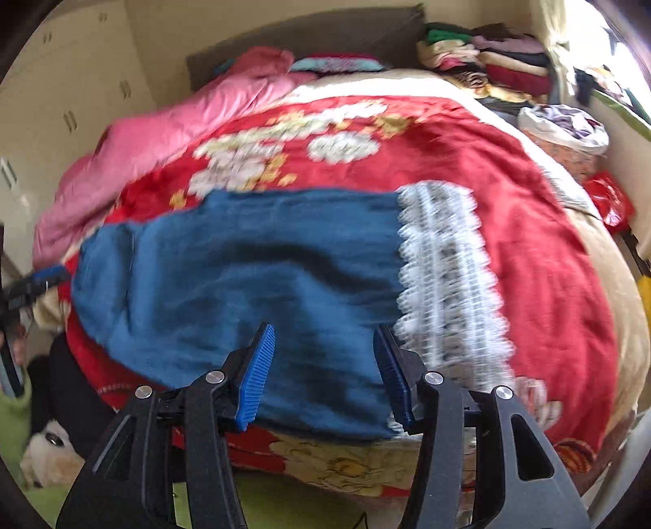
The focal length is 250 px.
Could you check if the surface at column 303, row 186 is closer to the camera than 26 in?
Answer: yes
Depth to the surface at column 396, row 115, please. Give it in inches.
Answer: approx. 15 in
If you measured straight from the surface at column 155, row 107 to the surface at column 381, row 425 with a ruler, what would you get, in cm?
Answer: approx. 341 cm
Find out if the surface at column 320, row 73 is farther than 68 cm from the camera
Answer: yes
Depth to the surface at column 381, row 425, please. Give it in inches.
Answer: approx. 5 in
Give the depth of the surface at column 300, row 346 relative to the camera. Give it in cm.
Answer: approx. 16 cm
